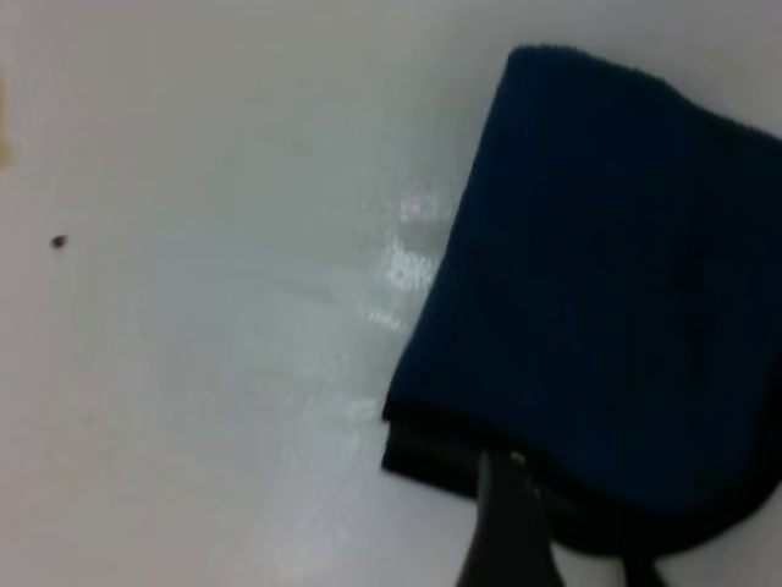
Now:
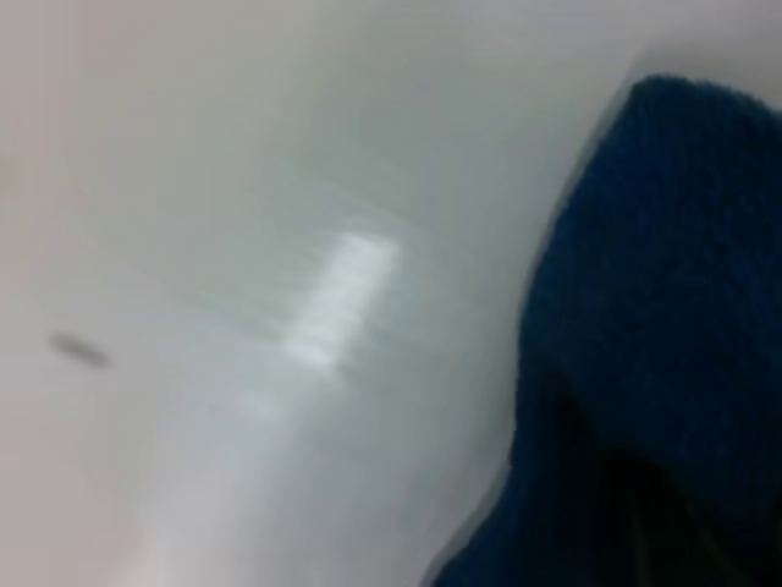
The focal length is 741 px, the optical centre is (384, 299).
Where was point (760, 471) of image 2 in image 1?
on the gripper
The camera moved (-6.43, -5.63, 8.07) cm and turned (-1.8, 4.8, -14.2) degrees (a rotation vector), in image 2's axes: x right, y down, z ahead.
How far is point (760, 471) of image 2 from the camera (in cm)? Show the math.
Same point in image 1: it moves with the camera, so can't triangulate
Depth ≈ 11.3 cm
